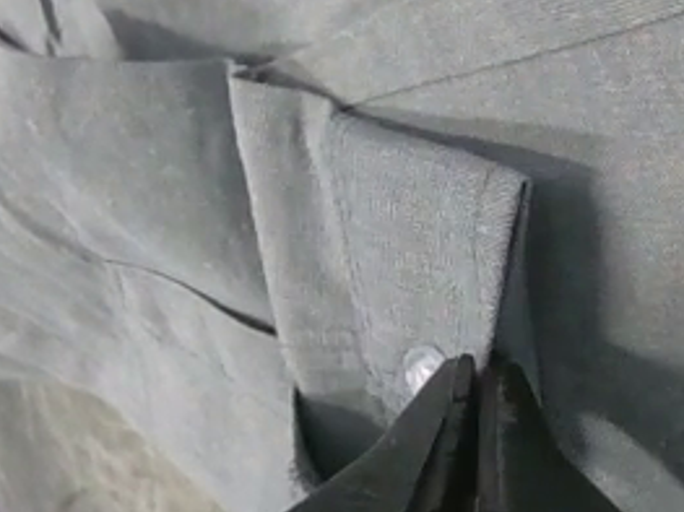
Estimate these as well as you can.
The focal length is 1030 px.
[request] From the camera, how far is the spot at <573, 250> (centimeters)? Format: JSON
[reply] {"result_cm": 14.1}
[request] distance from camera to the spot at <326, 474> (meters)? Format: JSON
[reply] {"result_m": 0.209}
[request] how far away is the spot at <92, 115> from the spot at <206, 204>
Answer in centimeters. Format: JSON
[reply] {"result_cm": 2.8}
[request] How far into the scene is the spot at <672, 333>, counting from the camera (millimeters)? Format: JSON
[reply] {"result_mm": 130}
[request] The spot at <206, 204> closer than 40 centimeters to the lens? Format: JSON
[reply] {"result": true}
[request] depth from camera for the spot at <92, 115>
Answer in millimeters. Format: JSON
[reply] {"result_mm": 208}
